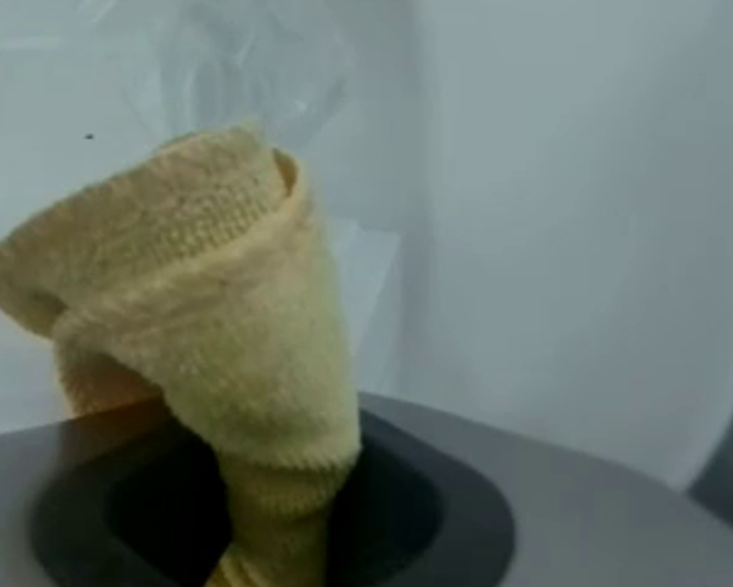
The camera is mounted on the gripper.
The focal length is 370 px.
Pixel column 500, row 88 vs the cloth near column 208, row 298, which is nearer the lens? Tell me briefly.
The cloth near column 208, row 298 sits closer.

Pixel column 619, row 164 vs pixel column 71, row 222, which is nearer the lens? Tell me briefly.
Pixel column 71, row 222 sits closer.

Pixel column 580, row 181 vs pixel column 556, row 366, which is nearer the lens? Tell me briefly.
Pixel column 580, row 181 sits closer.

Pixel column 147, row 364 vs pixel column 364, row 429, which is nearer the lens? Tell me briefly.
Pixel column 147, row 364 sits closer.

